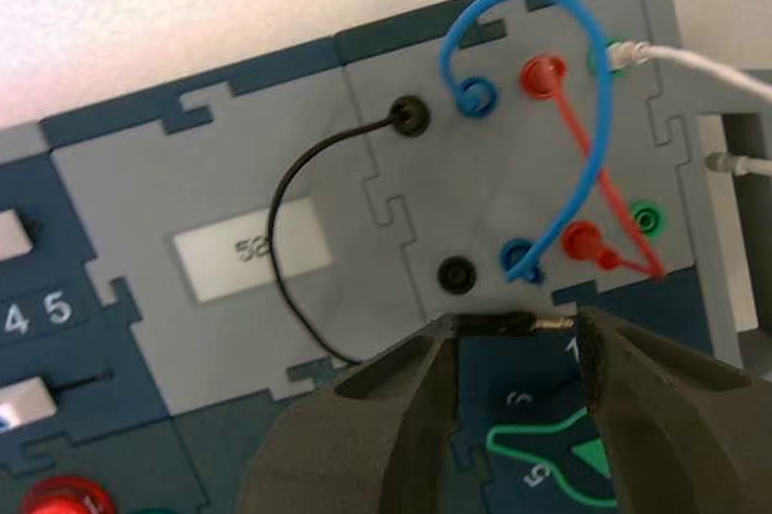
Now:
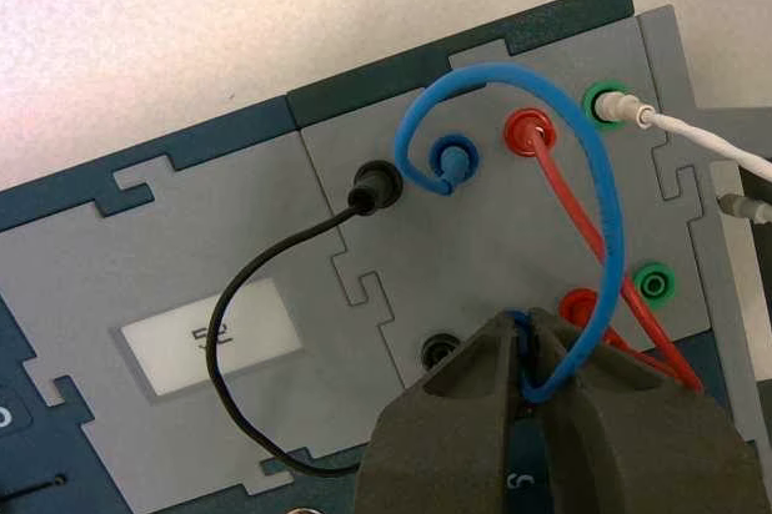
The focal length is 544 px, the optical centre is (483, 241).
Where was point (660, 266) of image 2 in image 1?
[651, 203]
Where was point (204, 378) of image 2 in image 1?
[243, 287]
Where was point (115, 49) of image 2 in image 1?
[169, 8]
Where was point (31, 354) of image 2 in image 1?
[93, 256]
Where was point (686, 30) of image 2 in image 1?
[681, 18]
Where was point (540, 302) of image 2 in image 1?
[544, 234]
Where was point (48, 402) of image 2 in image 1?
[103, 301]
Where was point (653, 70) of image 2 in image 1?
[650, 30]
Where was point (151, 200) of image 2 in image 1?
[210, 121]
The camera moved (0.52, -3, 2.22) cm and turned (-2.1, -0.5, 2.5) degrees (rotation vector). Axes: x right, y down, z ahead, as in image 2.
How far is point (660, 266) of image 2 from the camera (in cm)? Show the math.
Match in image 1: (651, 203)
Lens distortion: small
Without the rotation = (651, 203) rotated by (2.1, 0.5, -2.5) degrees = (655, 175)
Shift in y = 175 − 266 = -91 px
Pixels from centre = 175 − 241 = -66 px
Depth = (focal length × move down − pixels from centre × move ahead) ÷ shift = (544 × (-3) − (-66) × 2.22) ÷ (-91) = (-1632 − (-146.52)) ÷ (-91) = -1485.48 ÷ (-91) = 16.3 cm
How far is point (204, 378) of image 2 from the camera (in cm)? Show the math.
Match in image 1: (243, 287)
Lens distortion: small
Without the rotation = (243, 287) rotated by (2.1, 0.5, -2.5) degrees = (251, 277)
Shift in y = 277 − 378 = -101 px
Pixels from centre = 277 − 241 = 36 px
Depth = (focal length × move down − pixels from centre × move ahead) ÷ shift = (544 × (-3) − 36 × 2.22) ÷ (-101) = (-1632 − 79.92) ÷ (-101) = -1711.92 ÷ (-101) = 16.9 cm
